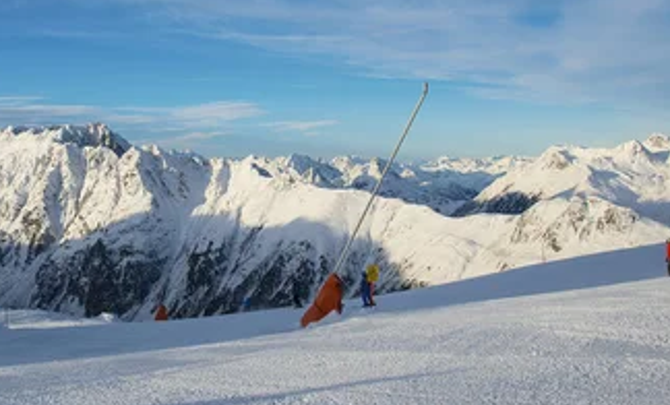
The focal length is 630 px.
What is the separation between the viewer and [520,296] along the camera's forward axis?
2124 cm

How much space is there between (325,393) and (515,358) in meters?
3.05

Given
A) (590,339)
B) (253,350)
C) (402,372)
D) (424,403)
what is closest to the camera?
(424,403)

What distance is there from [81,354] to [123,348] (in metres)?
1.11

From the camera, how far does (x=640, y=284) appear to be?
20.5 meters

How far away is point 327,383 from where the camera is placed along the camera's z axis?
840 centimetres

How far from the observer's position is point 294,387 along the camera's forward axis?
8.20 meters

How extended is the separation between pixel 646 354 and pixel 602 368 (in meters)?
1.13

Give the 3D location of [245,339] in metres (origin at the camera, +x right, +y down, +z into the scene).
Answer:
(-2.32, 3.39, 16.00)

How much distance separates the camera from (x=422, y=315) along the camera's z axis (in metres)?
16.6

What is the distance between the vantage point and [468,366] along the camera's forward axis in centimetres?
912

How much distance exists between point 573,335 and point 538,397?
4.03 meters

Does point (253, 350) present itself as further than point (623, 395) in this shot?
Yes

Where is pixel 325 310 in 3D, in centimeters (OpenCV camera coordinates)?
(-38, 290, 1779)

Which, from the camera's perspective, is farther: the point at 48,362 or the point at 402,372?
the point at 48,362

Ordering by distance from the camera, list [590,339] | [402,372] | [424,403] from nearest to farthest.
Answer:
[424,403], [402,372], [590,339]

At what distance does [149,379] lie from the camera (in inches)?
362

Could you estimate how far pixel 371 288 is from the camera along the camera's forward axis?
21.8m

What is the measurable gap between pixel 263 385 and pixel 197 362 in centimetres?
309

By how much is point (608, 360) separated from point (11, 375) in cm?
897

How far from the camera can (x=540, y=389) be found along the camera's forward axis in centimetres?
766

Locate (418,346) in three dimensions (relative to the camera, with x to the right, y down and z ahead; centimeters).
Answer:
(126, 231, 1105)

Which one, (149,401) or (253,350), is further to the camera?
(253,350)
